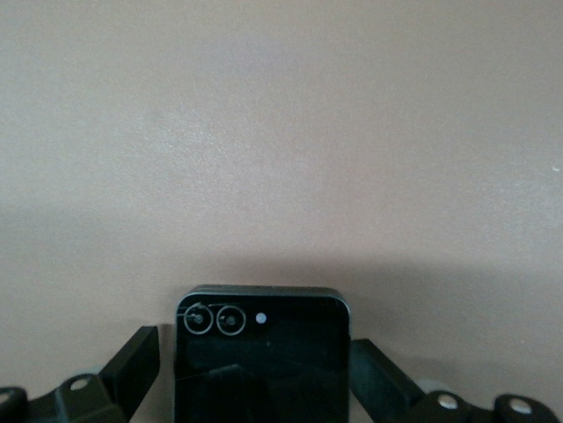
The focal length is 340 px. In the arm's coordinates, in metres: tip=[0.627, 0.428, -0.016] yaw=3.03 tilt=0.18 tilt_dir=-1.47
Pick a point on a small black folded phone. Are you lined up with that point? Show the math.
Small black folded phone: pixel (264, 369)
Going straight down, the gripper lands at: (261, 336)
Gap right in the image: about 0.005 m
Gap up in the image: about -0.005 m
Image right, in the arm's axes = (cos(yaw), sin(yaw)) = (cos(3.03), sin(3.03)) = (-0.994, 0.111)
Image up, in the arm's axes = (-sin(yaw), cos(yaw)) = (-0.111, -0.994)
Move = gap right * image right + gap up * image up = 0.005 * (-0.994, 0.111) + (-0.005) * (-0.111, -0.994) = (-0.004, 0.006) m
Goal = tip + move = (0.627, 0.428) + (-0.004, 0.006) = (0.623, 0.434) m
Distance to move = sqrt((-0.004)^2 + 0.006^2) = 0.007 m
Lined up (within 0.02 m)? 0.007 < 0.02, so yes
